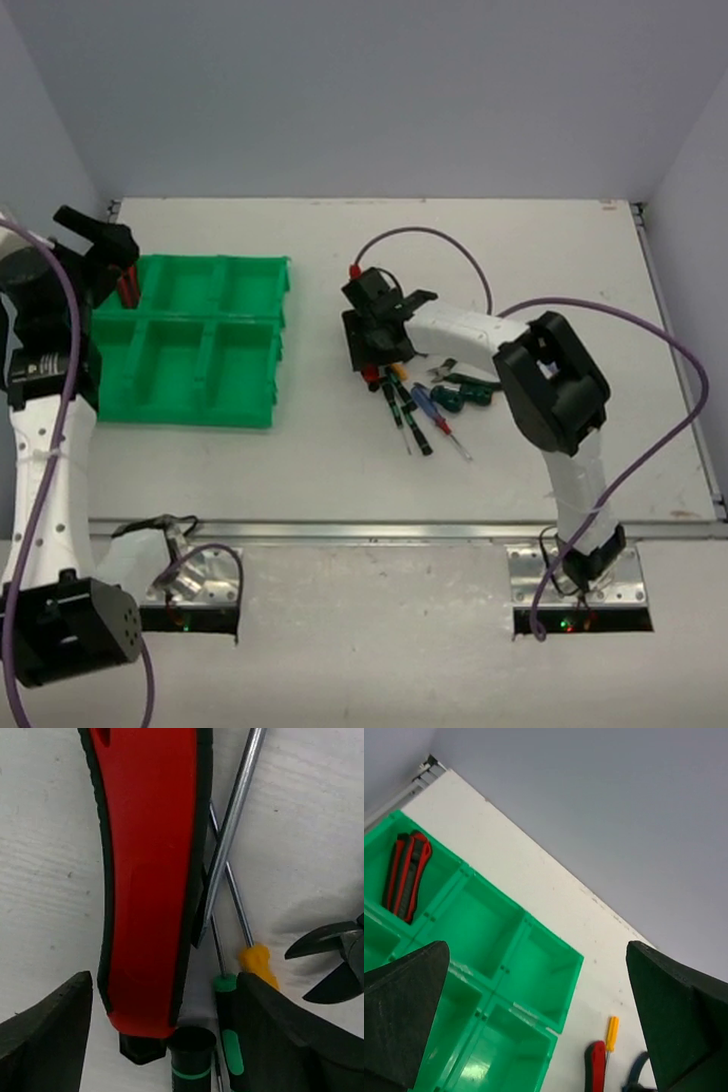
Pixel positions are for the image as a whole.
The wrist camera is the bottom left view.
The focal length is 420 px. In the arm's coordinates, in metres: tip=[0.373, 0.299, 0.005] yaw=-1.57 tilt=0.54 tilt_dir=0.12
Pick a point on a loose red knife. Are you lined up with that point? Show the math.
Loose red knife: pixel (147, 821)
Going straight down, the gripper lands at: (162, 983)
Offset right in the image: about -0.004 m
Offset up in the image: about 0.057 m
Image right, in the arm's axes = (cos(yaw), sin(yaw)) = (cos(-1.57), sin(-1.57)) = (0.001, -1.000)
Image up, in the arm's axes = (-sin(yaw), cos(yaw)) = (1.000, 0.001)
Move = offset right * image right + offset up * image up = -0.004 * (0.001, -1.000) + 0.057 * (1.000, 0.001) = (0.057, 0.004) m
Goal = tip + move = (0.373, 0.299) + (0.057, 0.004) = (0.430, 0.303) m
Distance to move = sqrt(0.057^2 + 0.004^2) = 0.057 m
Lined up (within 0.02 m)? 0.057 >= 0.02, so no
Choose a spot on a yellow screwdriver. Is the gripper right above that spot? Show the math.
Yellow screwdriver: pixel (233, 813)
Going straight down, the gripper lands at: (162, 983)
Offset right in the image: about 0.024 m
Offset up in the image: about 0.059 m
Image right, in the arm's axes = (cos(yaw), sin(yaw)) = (cos(-1.57), sin(-1.57)) = (0.001, -1.000)
Image up, in the arm's axes = (-sin(yaw), cos(yaw)) = (1.000, 0.001)
Move = offset right * image right + offset up * image up = 0.024 * (0.001, -1.000) + 0.059 * (1.000, 0.001) = (0.059, -0.024) m
Goal = tip + move = (0.373, 0.299) + (0.059, -0.024) = (0.432, 0.275) m
Distance to move = sqrt(0.059^2 + (-0.024)^2) = 0.064 m
Lined up (within 0.02 m)? 0.064 >= 0.02, so no
